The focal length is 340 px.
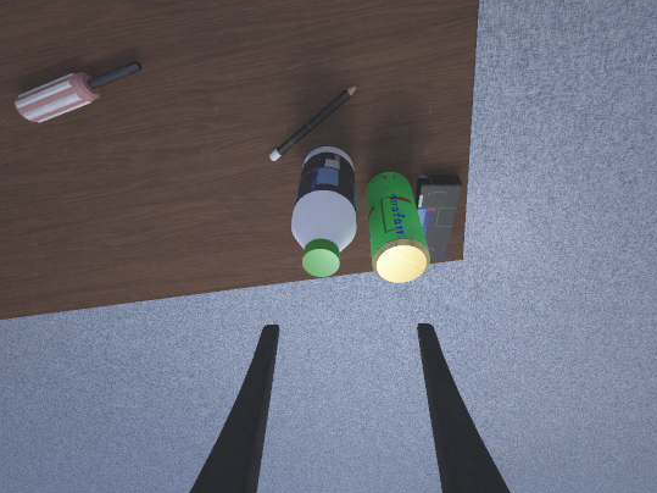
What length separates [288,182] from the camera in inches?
16.17

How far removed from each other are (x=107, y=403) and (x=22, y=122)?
2211mm

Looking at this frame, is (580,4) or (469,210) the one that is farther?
(469,210)

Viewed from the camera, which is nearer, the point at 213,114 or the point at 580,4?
the point at 213,114

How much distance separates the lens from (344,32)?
12.39 inches

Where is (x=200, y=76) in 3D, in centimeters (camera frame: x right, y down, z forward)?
(-12.1, -16.2, 34.5)

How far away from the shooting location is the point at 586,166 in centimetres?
101.9

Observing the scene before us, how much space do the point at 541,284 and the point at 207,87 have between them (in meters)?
1.431

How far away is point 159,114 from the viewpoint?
369mm

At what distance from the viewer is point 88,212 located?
17.76 inches

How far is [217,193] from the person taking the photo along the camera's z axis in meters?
0.425

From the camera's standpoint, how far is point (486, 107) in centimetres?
93.2

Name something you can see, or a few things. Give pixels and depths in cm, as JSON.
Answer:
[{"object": "screwdriver", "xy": [67, 93], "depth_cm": 33.8}, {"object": "bottle", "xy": [324, 209], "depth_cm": 29.1}, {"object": "pencil", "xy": [313, 122], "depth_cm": 35.8}, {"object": "box", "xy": [438, 210], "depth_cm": 39.6}, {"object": "can", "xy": [395, 230], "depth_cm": 30.4}]

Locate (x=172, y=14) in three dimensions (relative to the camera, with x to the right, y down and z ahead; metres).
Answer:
(-0.133, -0.200, 0.315)

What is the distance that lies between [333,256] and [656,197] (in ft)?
4.442

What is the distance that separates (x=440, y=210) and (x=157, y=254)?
1.252 feet

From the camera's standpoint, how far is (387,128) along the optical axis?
365 mm
